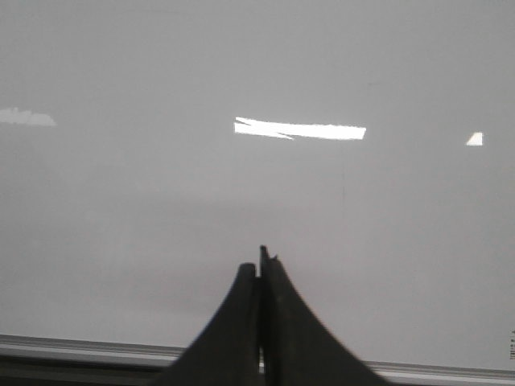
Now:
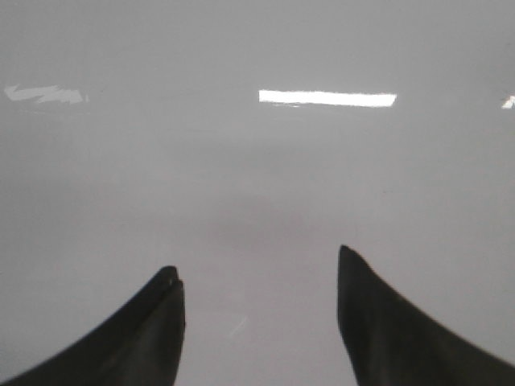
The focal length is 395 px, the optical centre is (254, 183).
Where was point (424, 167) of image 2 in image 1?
[409, 55]
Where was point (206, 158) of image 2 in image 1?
[171, 43]
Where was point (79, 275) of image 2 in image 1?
[16, 180]
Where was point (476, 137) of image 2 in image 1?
[463, 24]
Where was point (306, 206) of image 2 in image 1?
[282, 99]
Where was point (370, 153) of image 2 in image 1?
[352, 40]
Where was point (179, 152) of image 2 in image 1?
[140, 36]
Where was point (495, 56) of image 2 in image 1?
out of view
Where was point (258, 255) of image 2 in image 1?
[227, 156]
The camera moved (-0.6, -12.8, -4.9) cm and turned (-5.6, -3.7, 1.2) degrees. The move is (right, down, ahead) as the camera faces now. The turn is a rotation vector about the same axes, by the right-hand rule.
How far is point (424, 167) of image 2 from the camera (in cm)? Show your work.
Match in image 1: (409, 55)
Lens distortion: small
Without the rotation = (409, 55) rotated by (5.6, 3.7, -1.2) degrees = (443, 3)
Shift in y = 3 - 167 = -164 px
Pixels from centre = 3 - 183 = -180 px
Depth = (focal length · move down - pixels from centre · move ahead) / shift = (395 · (-12.8) - (-180) · (-4.9)) / (-164) = (-5056 - 882) / (-164) = -5938 / (-164) = 36.2 cm
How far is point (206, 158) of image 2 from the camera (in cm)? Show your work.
Match in image 1: (171, 43)
Lens distortion: small
Without the rotation = (171, 43) rotated by (5.6, 3.7, -1.2) degrees = (191, 1)
Shift in y = 1 - 158 = -157 px
Pixels from centre = 1 - 183 = -182 px
Depth = (focal length · move down - pixels from centre · move ahead) / shift = (395 · (-12.8) - (-182) · (-4.9)) / (-157) = (-5056 - 891.8) / (-157) = -5947.8 / (-157) = 37.9 cm
